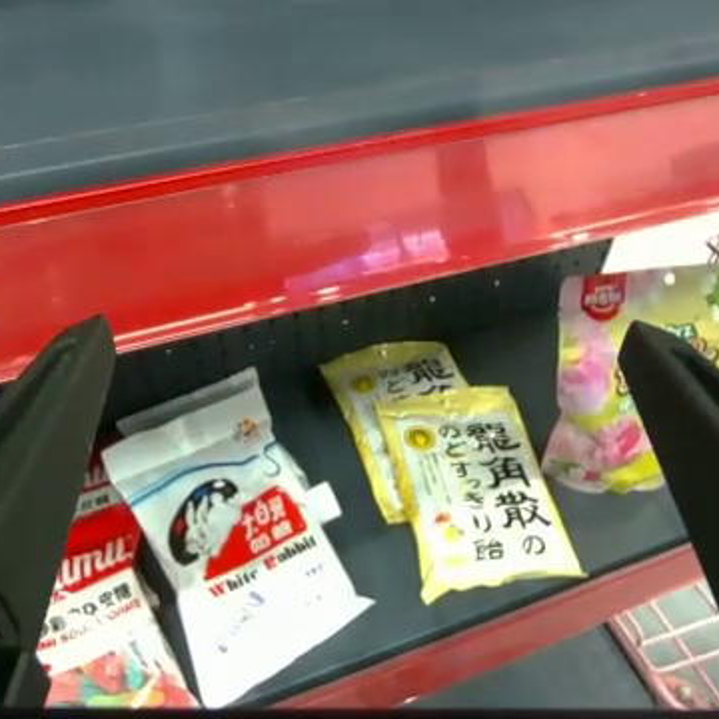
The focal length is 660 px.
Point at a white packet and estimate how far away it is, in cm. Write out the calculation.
Pixel: (210, 488)
Opposite edges: (167, 424), (291, 661)
Apparent size = sqrt((291 - 167)^2 + (661 - 424)^2) = 267 px
True size: about 20.7 cm
Depth = focal length * true size / apparent size = 660 * 20.7 / 267 = 51.2 cm
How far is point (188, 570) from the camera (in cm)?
48.3
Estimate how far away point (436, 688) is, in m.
0.508
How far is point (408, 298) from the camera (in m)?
0.645
